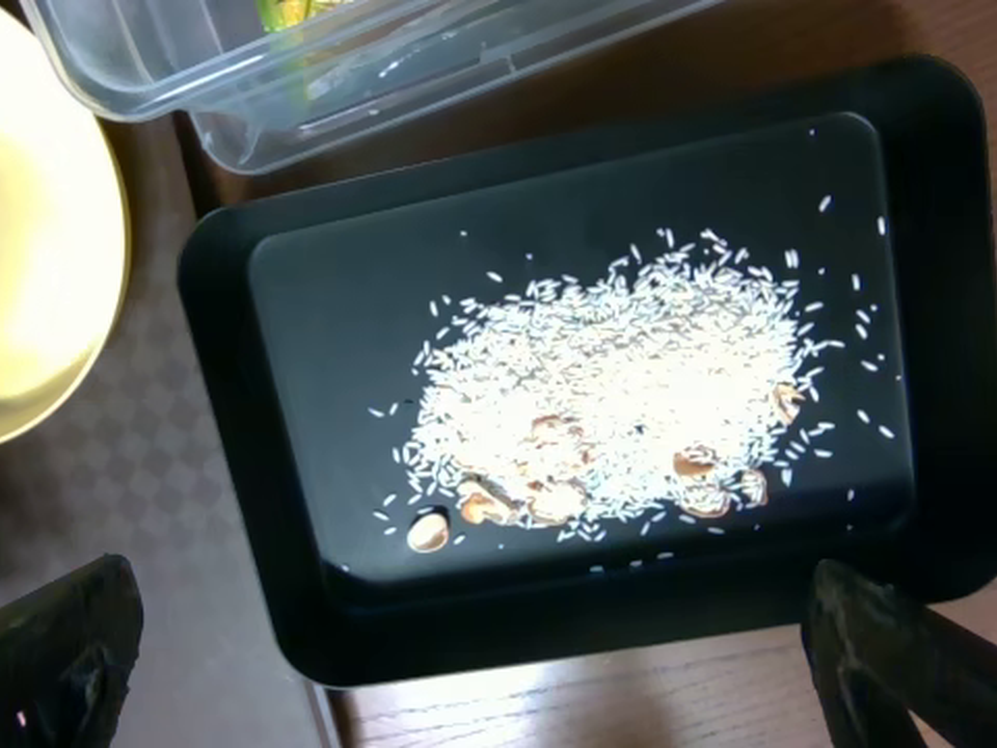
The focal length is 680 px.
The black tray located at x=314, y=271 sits 199 millimetres from the gripper's fingertips.
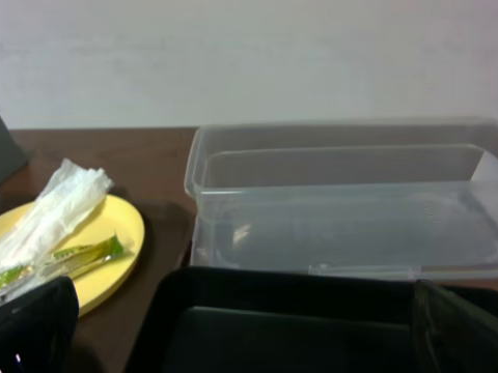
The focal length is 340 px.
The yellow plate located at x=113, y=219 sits 315 millimetres from the gripper's fingertips.
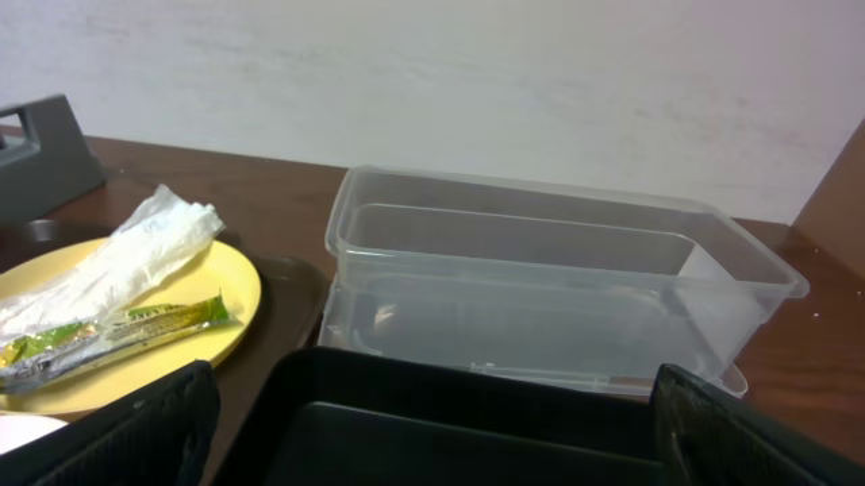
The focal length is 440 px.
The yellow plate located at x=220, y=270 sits 319 millimetres from the gripper's fingertips.
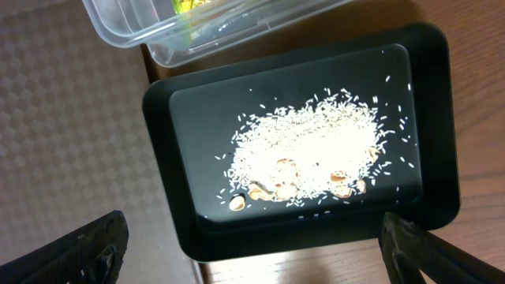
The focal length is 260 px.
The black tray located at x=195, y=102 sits 199 millimetres from the gripper's fingertips.
